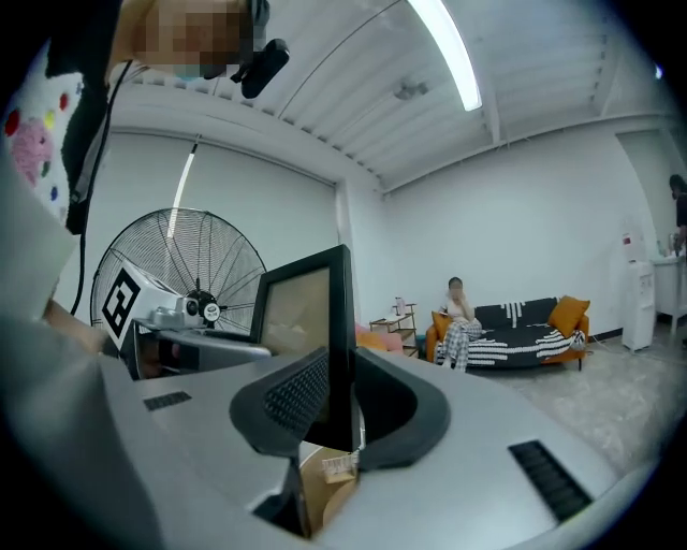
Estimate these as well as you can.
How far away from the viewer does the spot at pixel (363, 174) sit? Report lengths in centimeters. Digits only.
231.2
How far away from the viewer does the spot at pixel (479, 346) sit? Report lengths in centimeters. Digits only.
125.3
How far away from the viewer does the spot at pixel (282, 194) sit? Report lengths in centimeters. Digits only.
161.6
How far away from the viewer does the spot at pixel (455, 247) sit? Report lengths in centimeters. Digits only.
200.9
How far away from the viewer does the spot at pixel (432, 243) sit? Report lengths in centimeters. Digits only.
224.8
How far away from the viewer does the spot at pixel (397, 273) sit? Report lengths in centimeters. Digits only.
261.4
